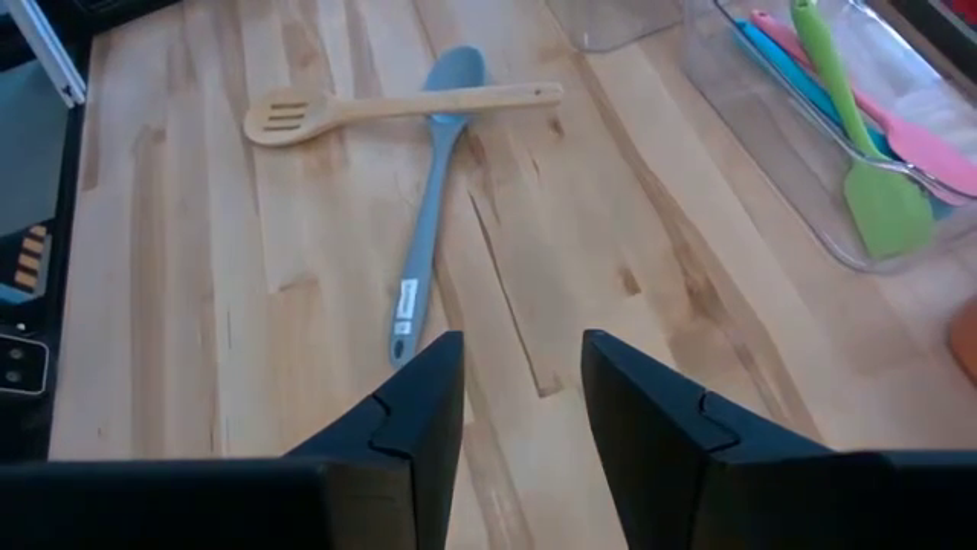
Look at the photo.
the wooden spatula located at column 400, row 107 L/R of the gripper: left
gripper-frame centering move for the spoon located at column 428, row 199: 55 millimetres left, 26 millimetres down
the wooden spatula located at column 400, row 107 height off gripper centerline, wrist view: 38 millimetres up
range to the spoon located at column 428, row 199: 379 millimetres
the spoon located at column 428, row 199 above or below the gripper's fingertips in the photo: above
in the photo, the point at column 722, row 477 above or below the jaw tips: below
